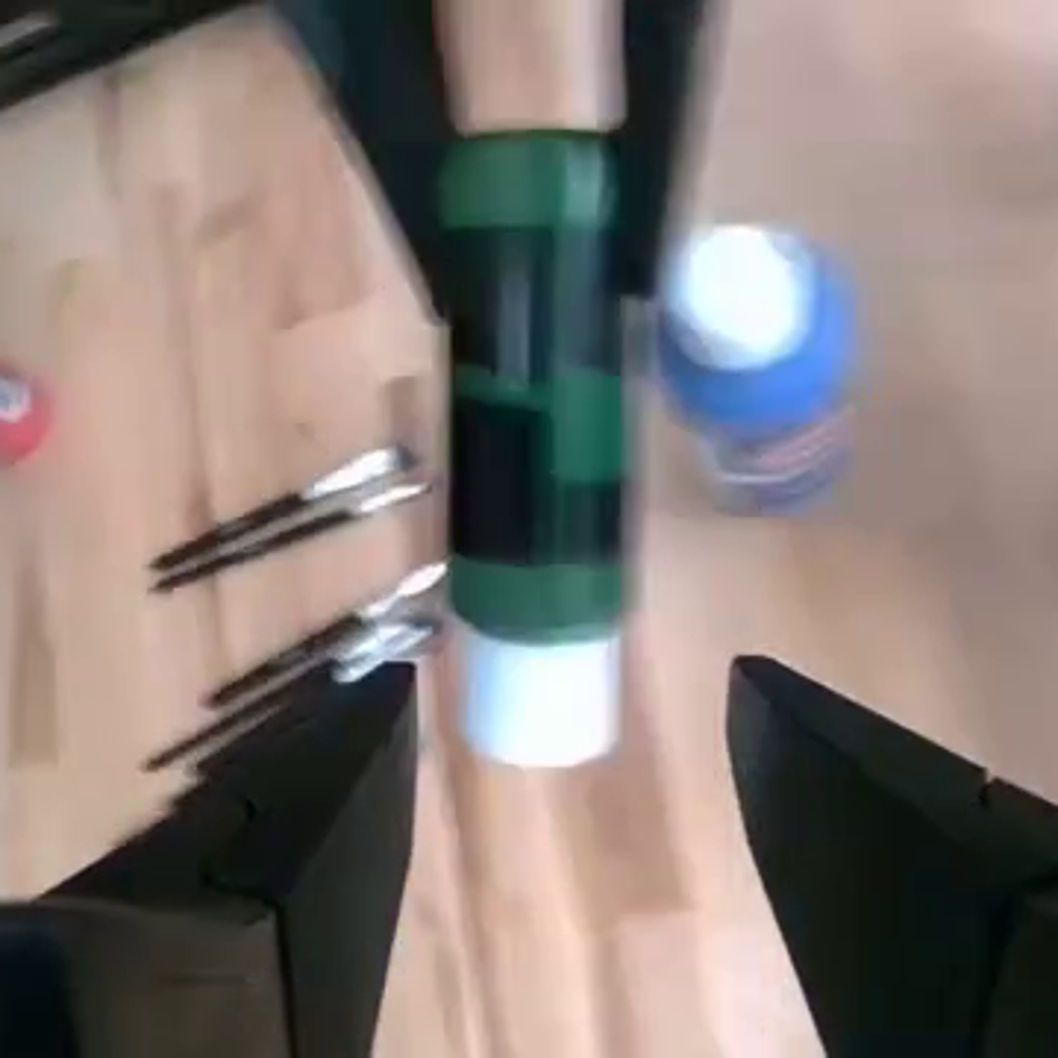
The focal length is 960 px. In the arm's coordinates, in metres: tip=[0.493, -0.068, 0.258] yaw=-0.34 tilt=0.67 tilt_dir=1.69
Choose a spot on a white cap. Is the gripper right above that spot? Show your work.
White cap: at (542, 703)
Spot straight below the gripper: (767, 740)
Offset right in the picture ~ -0.020 m
Offset up in the picture ~ 0.002 m
Picture right, in the arm's axes = (cos(yaw), sin(yaw)) = (cos(-0.34), sin(-0.34)) = (0.943, -0.333)
Picture up, in the arm's axes = (-sin(yaw), cos(yaw)) = (0.333, 0.943)
Move = offset right * picture right + offset up * picture up = -0.020 * (0.943, -0.333) + 0.002 * (0.333, 0.943) = (-0.018, 0.009) m
Goal = tip + move = (0.493, -0.068) + (-0.018, 0.009) = (0.475, -0.059) m
Distance to move = sqrt((-0.018)**2 + 0.009**2) = 0.02012 m
Lined up (within 0.02 m)? 0.02012 >= 0.02, so no
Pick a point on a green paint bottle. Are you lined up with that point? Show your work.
Green paint bottle: at (527, 195)
Spot straight below the gripper: (767, 740)
Offset right in the picture ~ -0.011 m
Offset up in the picture ~ 0.073 m
Picture right, in the arm's axes = (cos(yaw), sin(yaw)) = (cos(-0.34), sin(-0.34)) = (0.943, -0.333)
Picture up, in the arm's axes = (-sin(yaw), cos(yaw)) = (0.333, 0.943)
Move = offset right * picture right + offset up * picture up = -0.011 * (0.943, -0.333) + 0.073 * (0.333, 0.943) = (0.014, 0.073) m
Goal = tip + move = (0.493, -0.068) + (0.014, 0.073) = (0.507, 0.005) m
Distance to move = sqrt(0.014**2 + 0.073**2) = 0.074 m
Lined up (within 0.02 m)? 0.074 >= 0.02, so no
